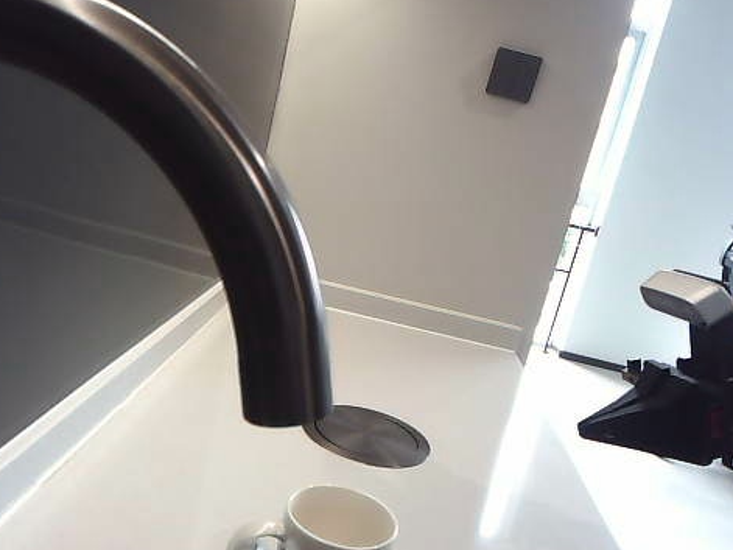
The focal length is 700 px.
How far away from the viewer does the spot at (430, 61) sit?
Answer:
130.8 cm
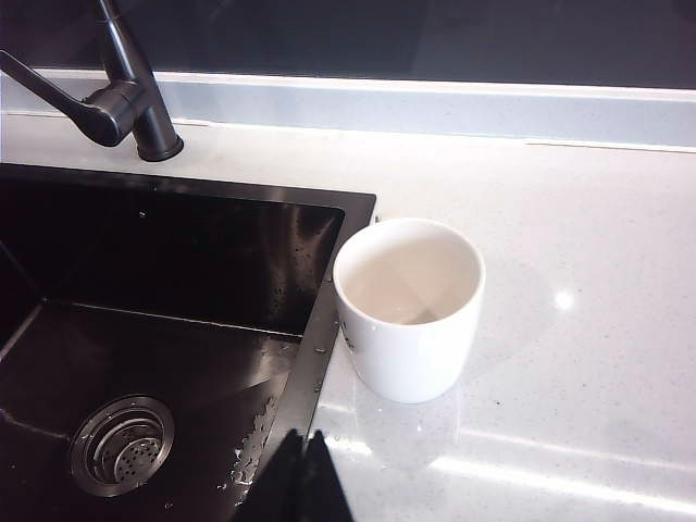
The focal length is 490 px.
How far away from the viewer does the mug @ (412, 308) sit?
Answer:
36.0 cm
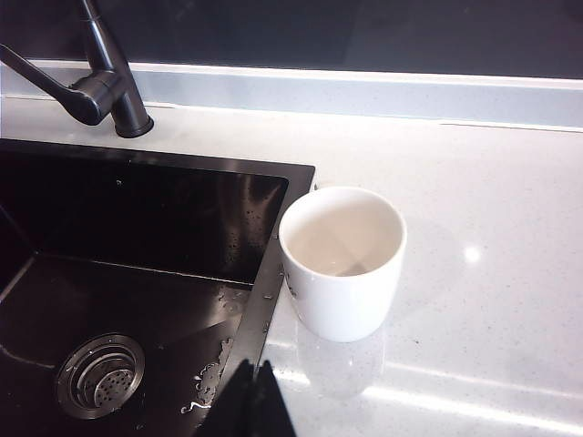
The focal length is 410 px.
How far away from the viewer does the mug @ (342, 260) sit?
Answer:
35.8 cm
